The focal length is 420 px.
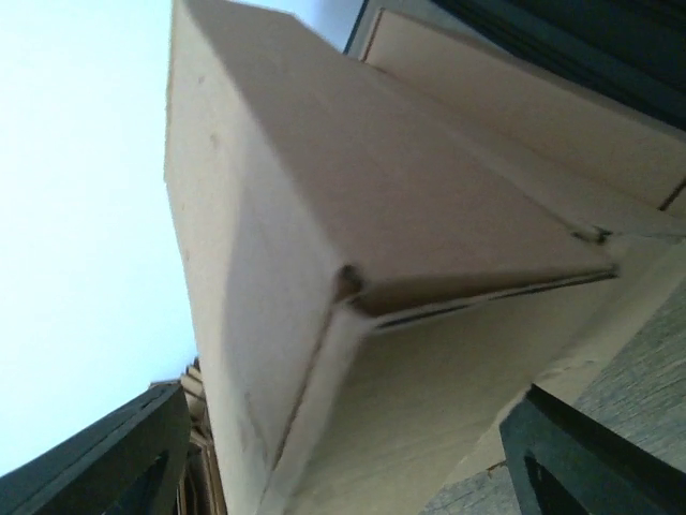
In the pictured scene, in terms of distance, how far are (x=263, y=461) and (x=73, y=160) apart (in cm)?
36.1

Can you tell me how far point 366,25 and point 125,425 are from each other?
33.7 cm

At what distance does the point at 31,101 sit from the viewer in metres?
0.306

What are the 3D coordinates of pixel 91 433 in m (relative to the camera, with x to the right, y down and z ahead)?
(-0.042, 0.029, 0.069)

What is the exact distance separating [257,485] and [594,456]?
0.062 metres

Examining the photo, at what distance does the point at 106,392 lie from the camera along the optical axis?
60.0cm

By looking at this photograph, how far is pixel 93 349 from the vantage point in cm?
52.4

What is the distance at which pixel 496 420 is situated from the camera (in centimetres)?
9.3

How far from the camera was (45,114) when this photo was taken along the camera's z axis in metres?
0.316

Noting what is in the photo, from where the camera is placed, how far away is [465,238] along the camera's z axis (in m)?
0.063

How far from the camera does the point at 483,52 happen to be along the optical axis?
14.3 cm

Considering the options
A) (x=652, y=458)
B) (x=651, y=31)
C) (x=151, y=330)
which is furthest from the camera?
(x=151, y=330)

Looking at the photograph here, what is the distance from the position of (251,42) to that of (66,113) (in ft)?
0.905

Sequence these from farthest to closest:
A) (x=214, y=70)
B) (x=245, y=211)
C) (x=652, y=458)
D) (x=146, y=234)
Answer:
(x=146, y=234) → (x=214, y=70) → (x=245, y=211) → (x=652, y=458)

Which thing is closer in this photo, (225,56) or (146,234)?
(225,56)

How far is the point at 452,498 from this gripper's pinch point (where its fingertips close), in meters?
0.204

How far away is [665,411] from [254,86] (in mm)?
190

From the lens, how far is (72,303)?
45.6 cm

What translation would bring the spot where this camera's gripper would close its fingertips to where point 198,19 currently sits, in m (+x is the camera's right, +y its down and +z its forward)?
(-0.047, -0.111, 0.038)

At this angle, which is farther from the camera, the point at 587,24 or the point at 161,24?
the point at 161,24

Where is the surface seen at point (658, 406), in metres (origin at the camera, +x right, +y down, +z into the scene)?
(0.126, 0.059, 0.164)

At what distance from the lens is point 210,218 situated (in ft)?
0.378

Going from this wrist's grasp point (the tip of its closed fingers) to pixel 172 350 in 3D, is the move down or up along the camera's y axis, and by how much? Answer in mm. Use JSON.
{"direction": "down", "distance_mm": 98}

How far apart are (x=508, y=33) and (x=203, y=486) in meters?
0.629

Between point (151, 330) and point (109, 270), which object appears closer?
point (109, 270)

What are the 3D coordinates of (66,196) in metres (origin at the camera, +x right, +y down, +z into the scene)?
(-0.244, -0.054, 0.369)

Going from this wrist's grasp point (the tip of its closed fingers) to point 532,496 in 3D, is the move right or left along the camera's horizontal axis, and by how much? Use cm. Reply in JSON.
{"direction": "right", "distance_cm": 3.8}
